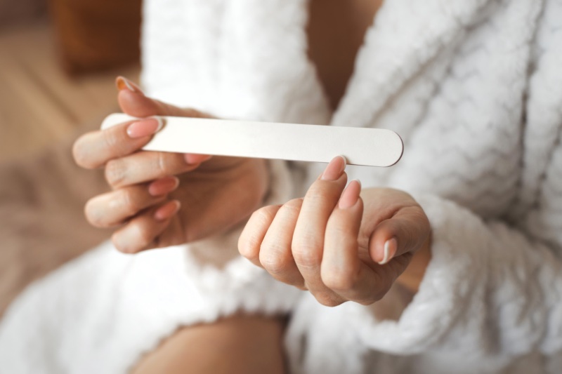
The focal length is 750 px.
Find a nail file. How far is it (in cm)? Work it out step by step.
Location: (272, 141)
Endpoints: (102, 128), (401, 149)
Apparent size = √((401 - 102)² + (149 - 128)²) = 300 px
Actual size ≈ 17.0 cm
Distance = focal length × actual size / apparent size = 750 × 17.0 / 300 = 42.5 cm
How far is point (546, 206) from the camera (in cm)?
52.2
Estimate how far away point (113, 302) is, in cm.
62.4
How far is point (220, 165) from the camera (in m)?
0.531
